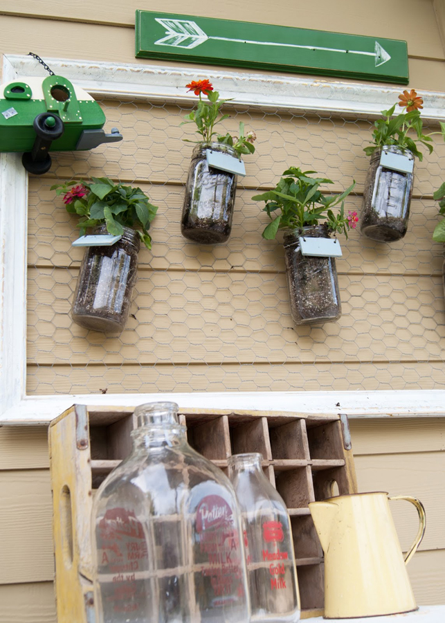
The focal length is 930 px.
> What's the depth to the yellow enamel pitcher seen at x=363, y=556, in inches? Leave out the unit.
47.5
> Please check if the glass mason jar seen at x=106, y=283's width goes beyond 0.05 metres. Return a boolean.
True
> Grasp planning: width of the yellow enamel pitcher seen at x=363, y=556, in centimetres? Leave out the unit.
15.8
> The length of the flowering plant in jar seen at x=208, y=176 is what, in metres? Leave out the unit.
0.269
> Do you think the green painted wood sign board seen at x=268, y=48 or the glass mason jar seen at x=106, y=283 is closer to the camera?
glass mason jar
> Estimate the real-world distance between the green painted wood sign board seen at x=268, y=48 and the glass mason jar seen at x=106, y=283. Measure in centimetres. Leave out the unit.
58.9
